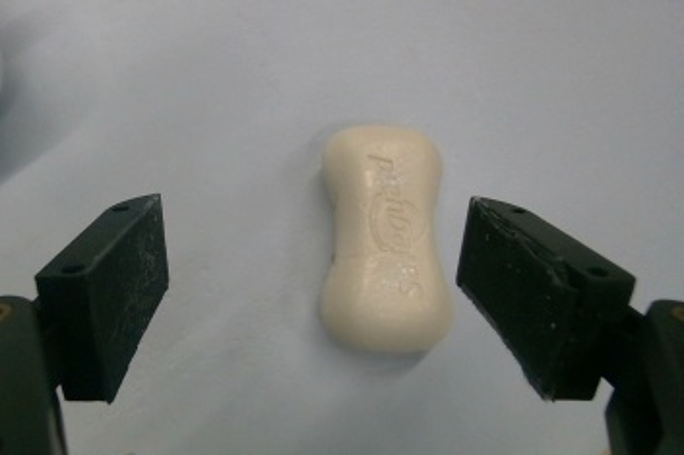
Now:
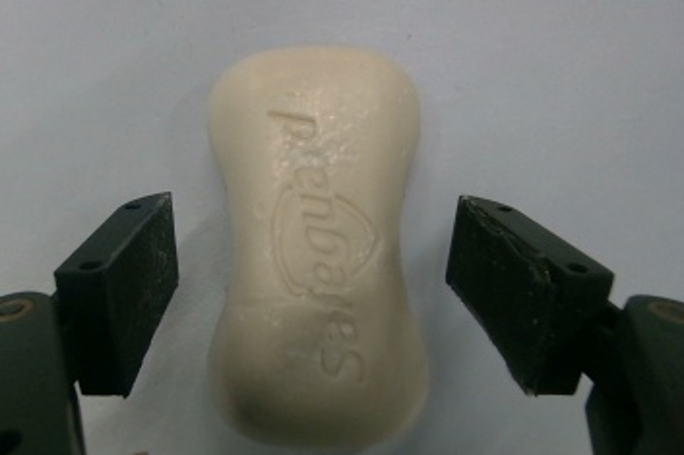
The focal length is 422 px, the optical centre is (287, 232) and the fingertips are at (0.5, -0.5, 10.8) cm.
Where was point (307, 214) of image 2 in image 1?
[389, 209]
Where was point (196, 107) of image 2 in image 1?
[303, 156]
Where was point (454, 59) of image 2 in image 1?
[455, 138]
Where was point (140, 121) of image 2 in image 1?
[266, 163]
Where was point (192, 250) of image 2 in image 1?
[298, 243]
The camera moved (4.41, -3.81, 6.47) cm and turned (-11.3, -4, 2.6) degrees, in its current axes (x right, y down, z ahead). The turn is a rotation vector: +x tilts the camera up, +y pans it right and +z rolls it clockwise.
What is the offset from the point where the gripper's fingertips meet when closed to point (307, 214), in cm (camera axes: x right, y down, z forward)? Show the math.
Same point in image 1: (389, 209)
Lens distortion: small
Corrected for the turn = (389, 209) rotated by (11.3, 4, -2.6) degrees = (422, 117)
Disparity in x = 422 − 307 = 115 px
Pixels from centre = 422 − 287 = 135 px
Depth = (focal length × move right − pixels from centre × move ahead) / disparity = (422 × 4.41 − 135 × 6.47) / 115 = (1861.02 − 873.45) / 115 = 987.57 / 115 = 8.6 cm
Right of the camera = (x − centre x) × depth / focal length = (307 − 287) × 8.6 / 422 = 0.4 cm
Down from the camera = (y − centre y) × depth / focal length = (214 − 232) × 8.6 / 422 = -0.4 cm
Offset = (right, down, depth) − fingertips = (0.4, -0.4, 8.6) − (0.5, -0.5, 10.8) = (-0.1, 0.1, -2.2) cm
Between the fingers? yes
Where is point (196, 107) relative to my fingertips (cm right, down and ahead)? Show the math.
Same point in image 1: (303, 156)
Lens distortion: small
Corrected for the turn = (303, 156) rotated by (11.3, 4, -2.6) degrees = (329, 64)
Disparity in x = 329 − 196 = 133 px
Pixels from centre = 329 − 287 = 42 px
Depth = (focal length × move right − pixels from centre × move ahead) / disparity = (422 × 4.41 − 42 × 6.47) / 133 = (1861.02 − 271.74) / 133 = 1589.28 / 133 = 11.9 cm
Right of the camera = (x − centre x) × depth / focal length = (196 − 287) × 11.9 / 422 = -2.6 cm
Down from the camera = (y − centre y) × depth / focal length = (107 − 232) × 11.9 / 422 = -3.5 cm
Offset = (right, down, depth) − fingertips = (-2.6, -3.5, 11.9) − (0.5, -0.5, 10.8) = (-3.1, -3.0, 1.1) cm
Between the fingers? no
